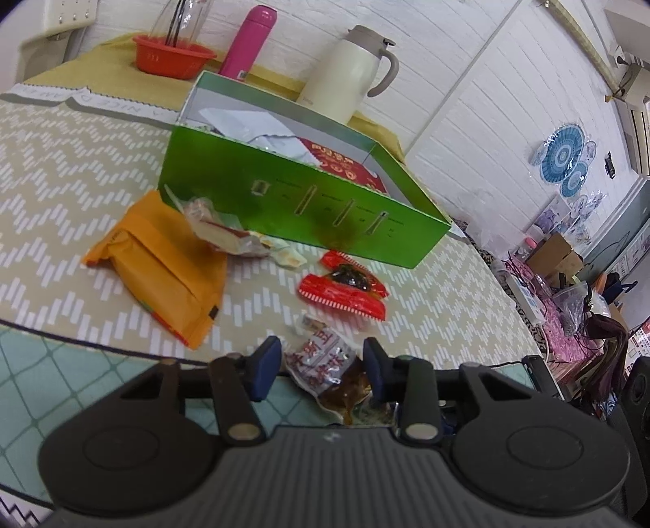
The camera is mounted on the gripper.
Operator: the depth at the spot at pixel [583, 278]? Tell me briefly.
Robot: Maybe 194.0 centimetres.
Operator: Check: the spot at pixel [281, 174] nearer than 10 centimetres to camera? True or false?
Robot: False
Operator: Tell me the distance from the viewpoint to the spot at pixel [163, 297]. Tell me briefly.
Robot: 13.9 centimetres.
Operator: whether the spot at pixel [395, 62] is farther from the viewer than the spot at pixel [531, 74]
True or false?
Robot: False
Operator: How far does the spot at pixel [536, 282] lie from the point of view of this shot? Tell me briefly.
Robot: That's 106.1 centimetres.
Operator: What distance separates the spot at pixel [354, 75] from the camera? Tell me briefly.
Robot: Looks like 54.0 centimetres.
Operator: Please give distance of the spot at pixel [281, 174] from the spot at pixel [583, 278]. Tell me briefly.
Robot: roughly 277.4 centimetres
